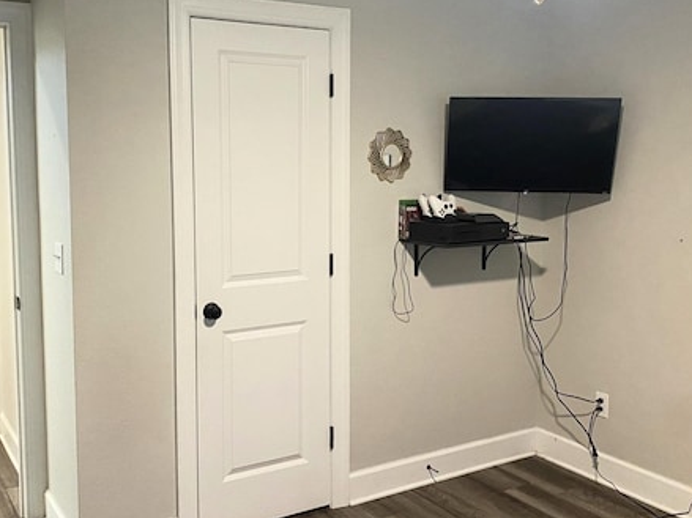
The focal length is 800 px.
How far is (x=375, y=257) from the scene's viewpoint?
3533 mm

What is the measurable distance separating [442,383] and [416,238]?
2.50 feet

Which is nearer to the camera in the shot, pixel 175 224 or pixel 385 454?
pixel 175 224

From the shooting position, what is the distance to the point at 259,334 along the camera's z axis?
10.7 feet

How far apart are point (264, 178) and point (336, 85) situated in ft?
1.66

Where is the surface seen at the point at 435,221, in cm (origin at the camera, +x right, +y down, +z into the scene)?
(39, -16, 347)

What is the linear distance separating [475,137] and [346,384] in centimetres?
123

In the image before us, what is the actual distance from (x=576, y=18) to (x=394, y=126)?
1.07m

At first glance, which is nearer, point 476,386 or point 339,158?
point 339,158

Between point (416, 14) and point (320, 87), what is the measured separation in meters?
0.60

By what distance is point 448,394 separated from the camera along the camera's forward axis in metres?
3.85

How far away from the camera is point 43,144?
305 centimetres

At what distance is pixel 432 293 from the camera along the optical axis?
3.72 metres

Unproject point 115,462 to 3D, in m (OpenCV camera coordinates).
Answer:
(-0.86, 0.76, 2.96)

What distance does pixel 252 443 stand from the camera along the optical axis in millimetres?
3290

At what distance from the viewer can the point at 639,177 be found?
3586 millimetres

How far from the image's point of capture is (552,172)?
3.59m

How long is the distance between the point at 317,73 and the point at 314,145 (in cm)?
29

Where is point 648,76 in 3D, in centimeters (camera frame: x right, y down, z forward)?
(130, -79, 350)

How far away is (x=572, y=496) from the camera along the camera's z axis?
369cm
